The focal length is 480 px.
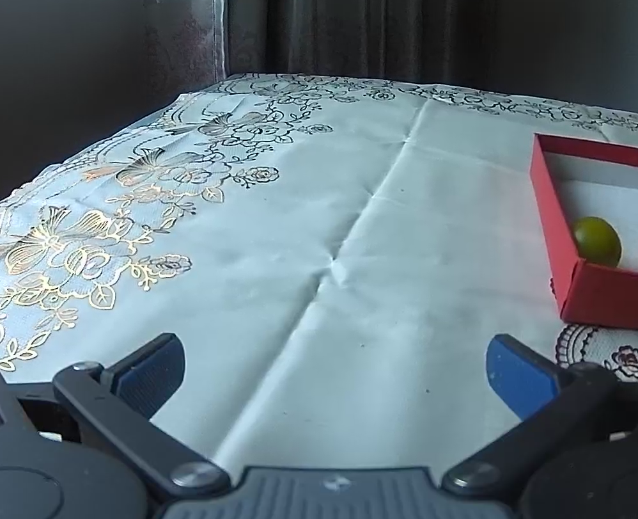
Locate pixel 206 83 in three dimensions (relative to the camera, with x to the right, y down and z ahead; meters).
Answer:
(-0.175, -0.267, 0.681)

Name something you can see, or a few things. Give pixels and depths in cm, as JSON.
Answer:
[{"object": "green round fruit", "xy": [598, 241], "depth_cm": 21.3}]

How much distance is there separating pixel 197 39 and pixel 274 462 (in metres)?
0.663

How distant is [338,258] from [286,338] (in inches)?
2.60

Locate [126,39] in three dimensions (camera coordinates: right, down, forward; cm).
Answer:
(-32.8, -36.3, 69.4)

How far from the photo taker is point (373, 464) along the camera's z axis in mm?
153

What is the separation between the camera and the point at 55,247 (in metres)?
0.269

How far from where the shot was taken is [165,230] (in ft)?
0.940

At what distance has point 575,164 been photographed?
0.331 metres

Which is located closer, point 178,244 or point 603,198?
point 178,244

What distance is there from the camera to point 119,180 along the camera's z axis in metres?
0.347

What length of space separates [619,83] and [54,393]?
4.127 feet

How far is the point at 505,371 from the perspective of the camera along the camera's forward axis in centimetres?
12.4

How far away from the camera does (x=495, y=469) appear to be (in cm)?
6.3

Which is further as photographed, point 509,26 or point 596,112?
point 509,26

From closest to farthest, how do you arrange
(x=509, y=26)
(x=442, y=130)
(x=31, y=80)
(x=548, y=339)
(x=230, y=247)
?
1. (x=548, y=339)
2. (x=230, y=247)
3. (x=442, y=130)
4. (x=31, y=80)
5. (x=509, y=26)

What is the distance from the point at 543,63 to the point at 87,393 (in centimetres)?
129.5

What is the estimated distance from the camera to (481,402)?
0.173 meters
